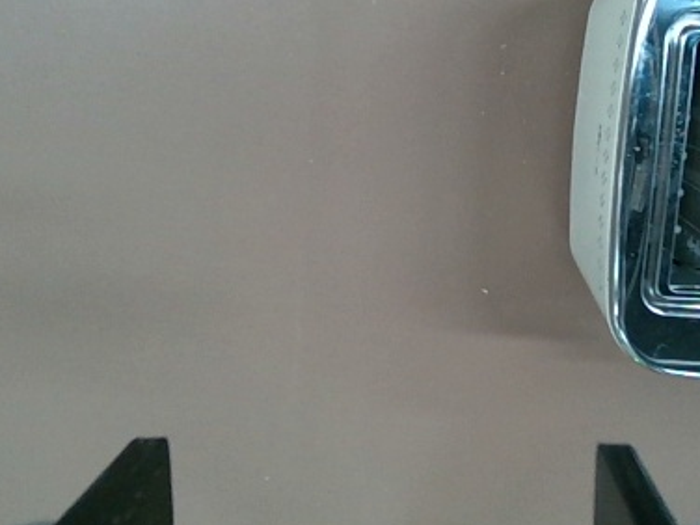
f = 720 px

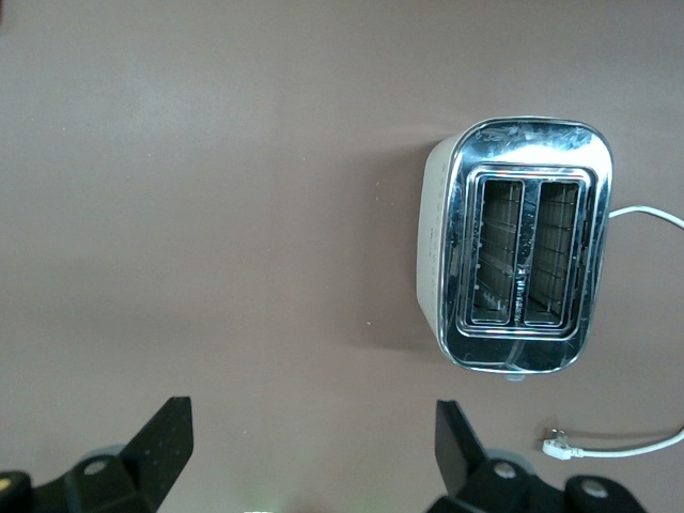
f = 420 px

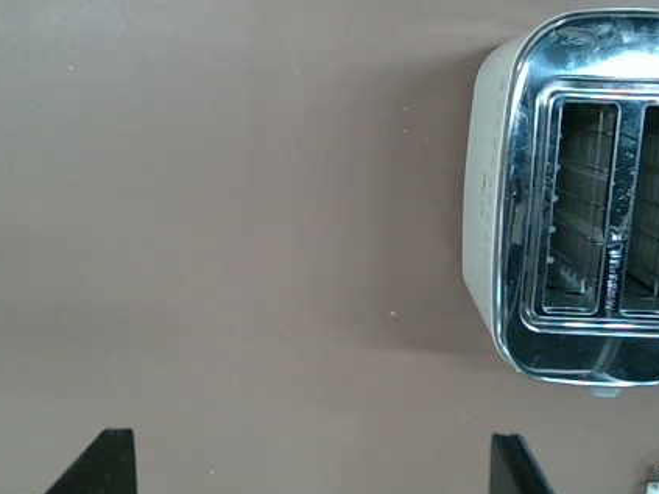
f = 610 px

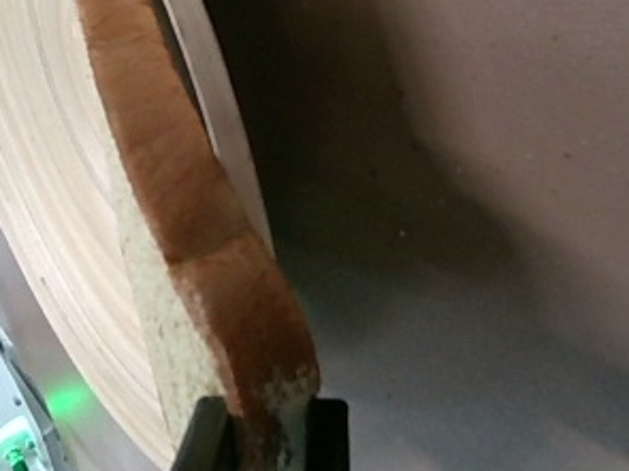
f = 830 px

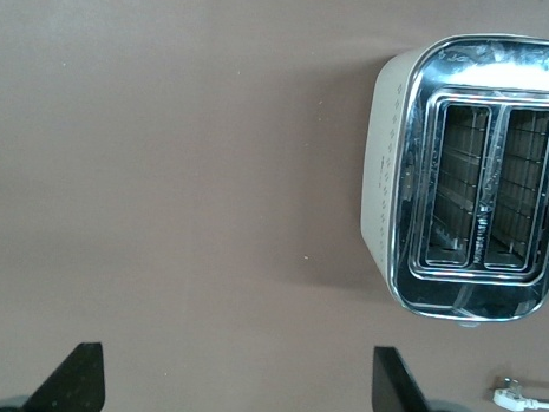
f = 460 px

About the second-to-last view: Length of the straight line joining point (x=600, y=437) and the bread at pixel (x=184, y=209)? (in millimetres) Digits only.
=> 98
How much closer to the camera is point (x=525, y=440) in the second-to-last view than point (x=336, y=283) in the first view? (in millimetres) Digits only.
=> 409
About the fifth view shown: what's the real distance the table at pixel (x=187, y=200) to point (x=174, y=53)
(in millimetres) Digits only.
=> 179
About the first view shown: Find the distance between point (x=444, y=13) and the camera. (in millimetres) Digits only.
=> 530
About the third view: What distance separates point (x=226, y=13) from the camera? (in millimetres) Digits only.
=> 543
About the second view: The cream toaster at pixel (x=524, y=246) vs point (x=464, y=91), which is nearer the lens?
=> cream toaster at pixel (x=524, y=246)
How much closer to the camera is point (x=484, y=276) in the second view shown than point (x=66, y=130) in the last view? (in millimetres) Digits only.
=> 93
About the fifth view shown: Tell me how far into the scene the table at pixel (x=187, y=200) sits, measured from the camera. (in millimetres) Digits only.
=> 579
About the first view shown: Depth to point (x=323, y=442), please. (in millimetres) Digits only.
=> 648
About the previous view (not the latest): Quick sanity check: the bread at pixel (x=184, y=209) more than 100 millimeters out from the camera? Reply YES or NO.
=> YES
